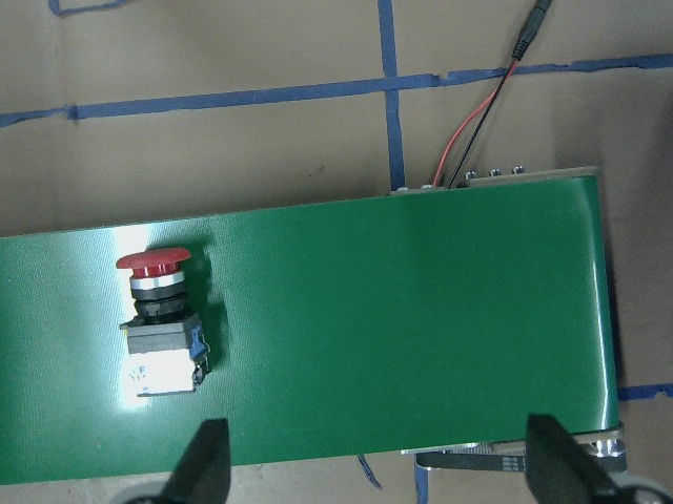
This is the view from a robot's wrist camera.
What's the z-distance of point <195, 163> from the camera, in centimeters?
35.8

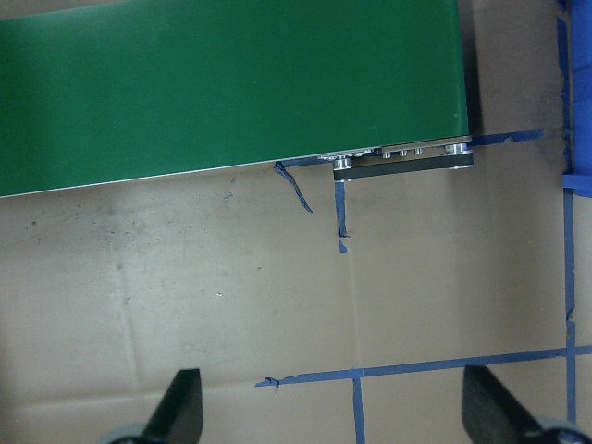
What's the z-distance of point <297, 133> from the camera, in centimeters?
37.5

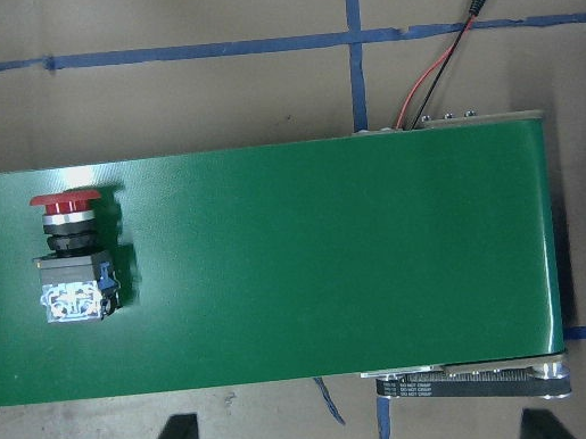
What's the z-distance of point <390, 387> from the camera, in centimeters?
35.6

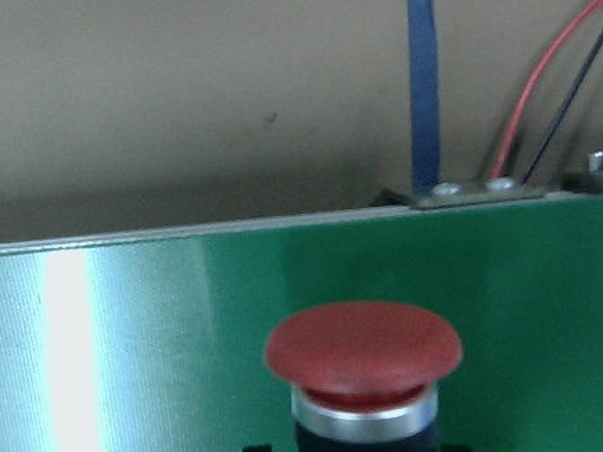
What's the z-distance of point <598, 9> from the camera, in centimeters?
22.6

